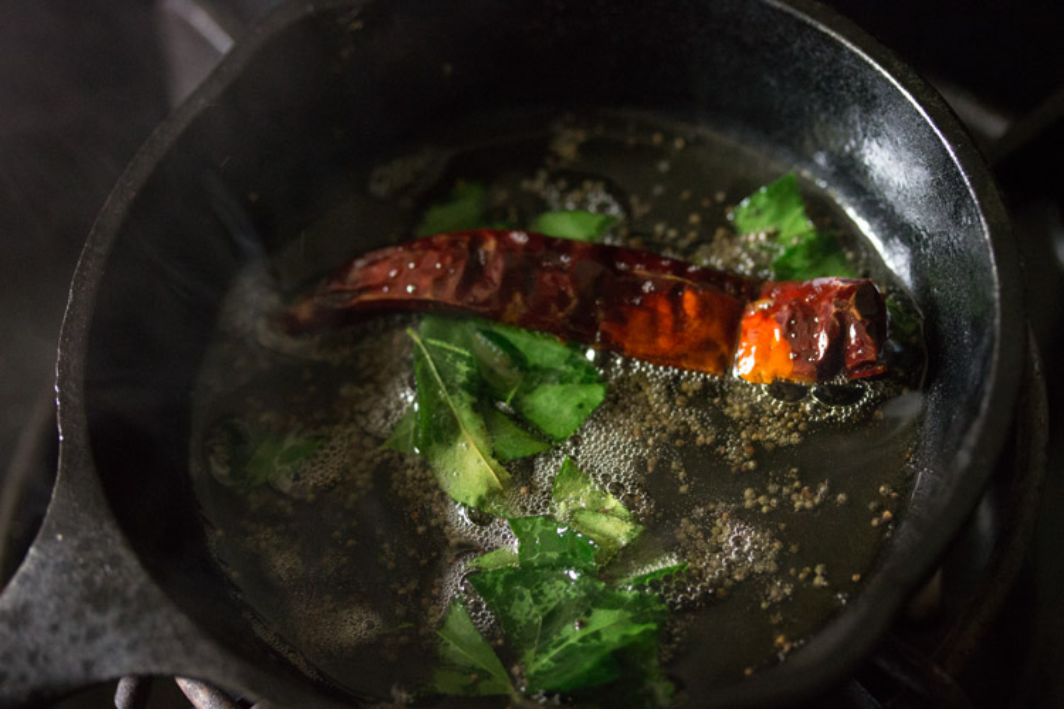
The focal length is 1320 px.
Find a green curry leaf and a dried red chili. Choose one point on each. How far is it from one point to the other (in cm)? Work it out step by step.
Green curry leaf: at (454, 427), depth ≈ 21.9 cm
Dried red chili: at (616, 302), depth ≈ 22.3 cm
Difference in the image plane ≈ 3.4 cm
Depth difference = 22.3 - 21.9 = 0.4 cm
Straight-line distance = sqrt(difference in the image plane^2 + depth difference^2) = sqrt(3.4^2 + 0.4^2) = 3.4 cm
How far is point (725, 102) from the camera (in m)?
0.249
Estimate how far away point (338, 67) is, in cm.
24.0
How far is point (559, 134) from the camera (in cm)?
25.7
